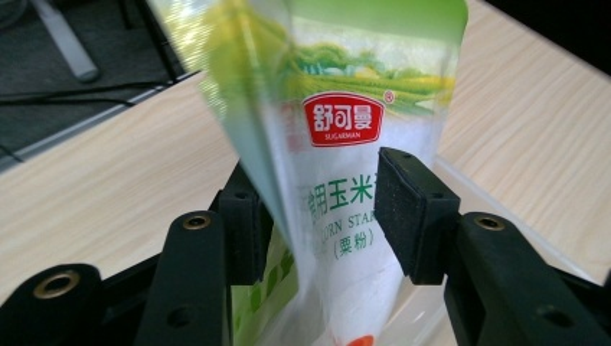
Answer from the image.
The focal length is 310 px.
lens-to-pixel [130, 61] distance: 44 in
camera-to-pixel [61, 55] distance: 44 in
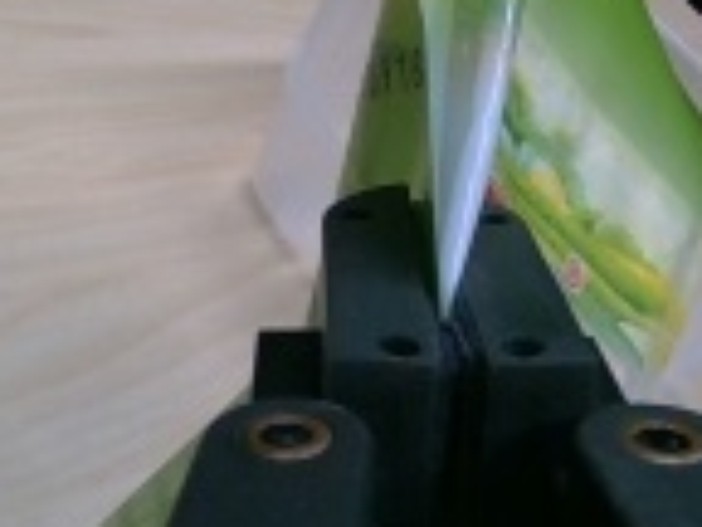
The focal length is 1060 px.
lens-to-pixel [70, 31] distance: 15 in
camera-to-pixel [17, 441] distance: 10 in
